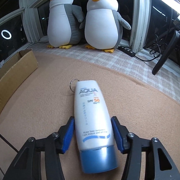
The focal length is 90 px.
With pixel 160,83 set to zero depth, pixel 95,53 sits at 8.9 cm.
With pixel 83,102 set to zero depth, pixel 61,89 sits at 5.0 cm.
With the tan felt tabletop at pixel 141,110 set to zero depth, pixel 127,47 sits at 15.2 cm.
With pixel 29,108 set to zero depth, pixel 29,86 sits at 4.0 cm.
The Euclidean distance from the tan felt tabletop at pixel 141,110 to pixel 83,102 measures 9.9 cm.
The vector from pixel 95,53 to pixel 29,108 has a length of 23.4 cm.
